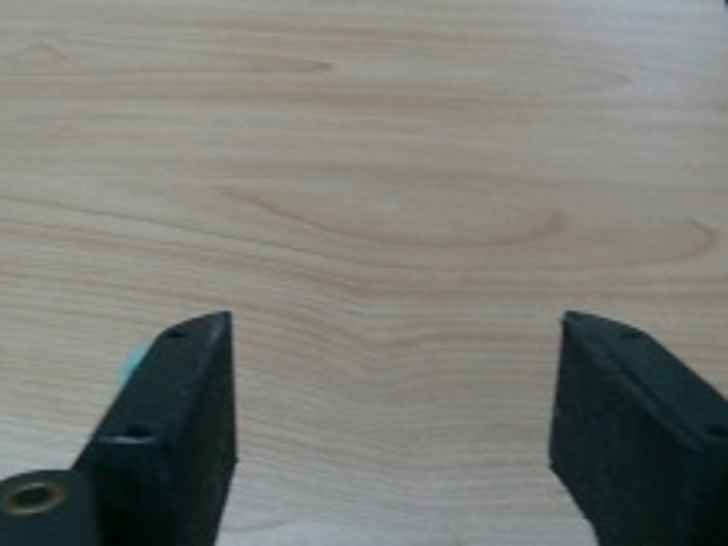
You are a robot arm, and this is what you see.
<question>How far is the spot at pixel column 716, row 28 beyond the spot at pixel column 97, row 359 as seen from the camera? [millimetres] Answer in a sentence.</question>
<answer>Seen from the camera, the spot at pixel column 716, row 28 lies further off than the spot at pixel column 97, row 359 by about 76 millimetres.</answer>
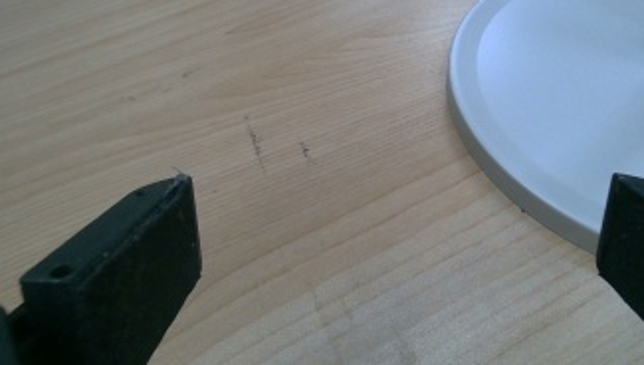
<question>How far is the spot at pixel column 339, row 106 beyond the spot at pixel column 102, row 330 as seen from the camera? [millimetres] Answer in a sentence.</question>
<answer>Seen from the camera, the spot at pixel column 339, row 106 lies further off than the spot at pixel column 102, row 330 by about 153 millimetres.</answer>
